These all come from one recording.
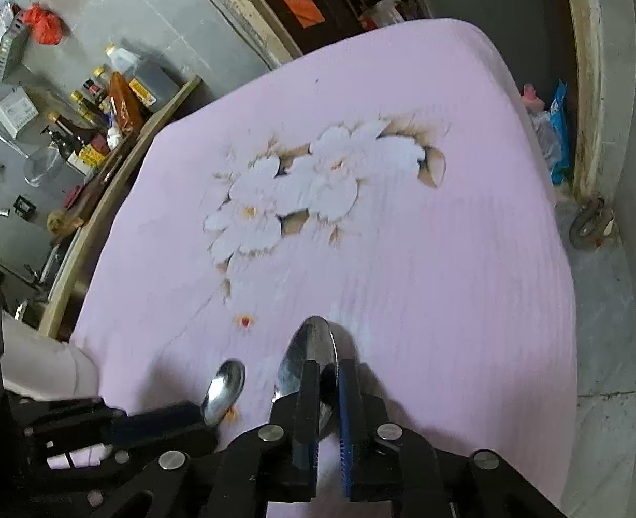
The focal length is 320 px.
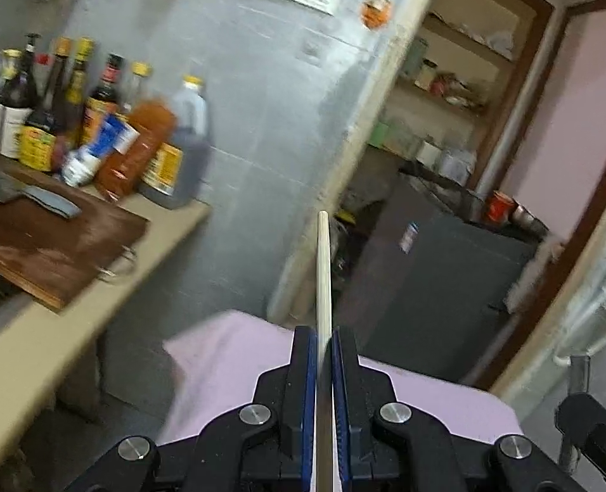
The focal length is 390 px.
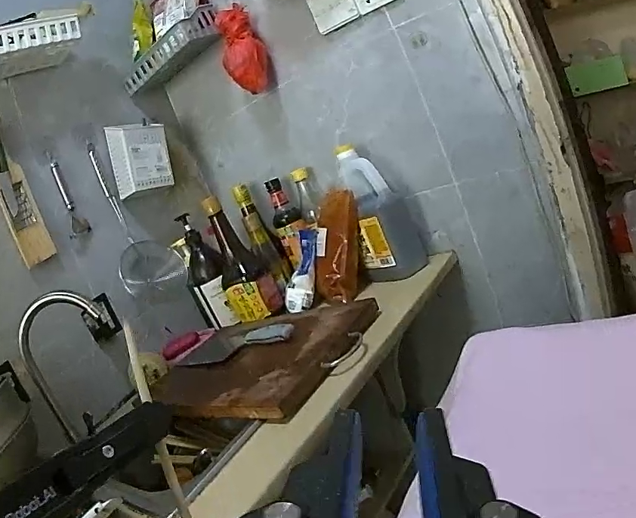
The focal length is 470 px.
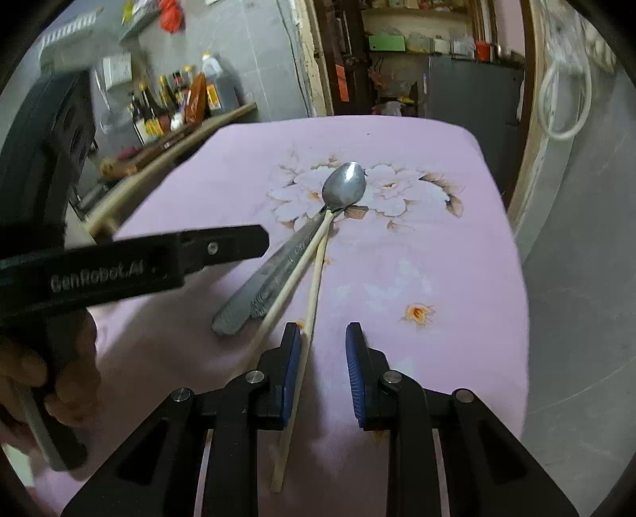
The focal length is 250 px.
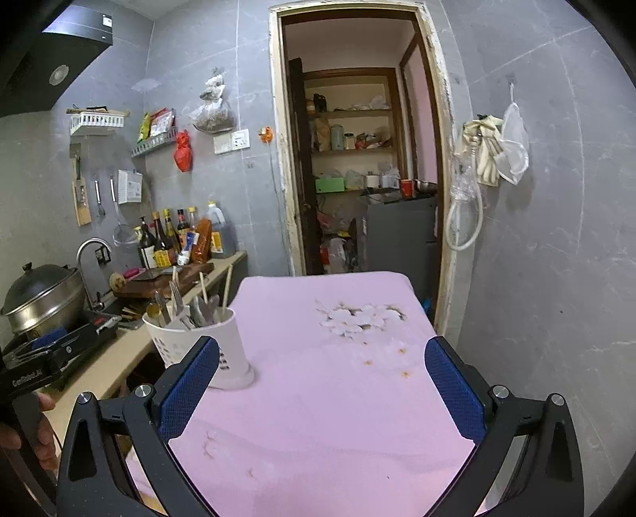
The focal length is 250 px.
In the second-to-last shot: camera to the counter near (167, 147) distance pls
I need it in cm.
roughly 49 centimetres
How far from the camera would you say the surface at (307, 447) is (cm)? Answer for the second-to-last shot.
roughly 9 centimetres
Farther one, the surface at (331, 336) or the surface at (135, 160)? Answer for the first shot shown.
the surface at (135, 160)
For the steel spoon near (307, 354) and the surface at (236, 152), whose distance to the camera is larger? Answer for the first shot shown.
the surface at (236, 152)
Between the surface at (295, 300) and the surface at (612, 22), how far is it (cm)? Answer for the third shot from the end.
roughly 178 centimetres
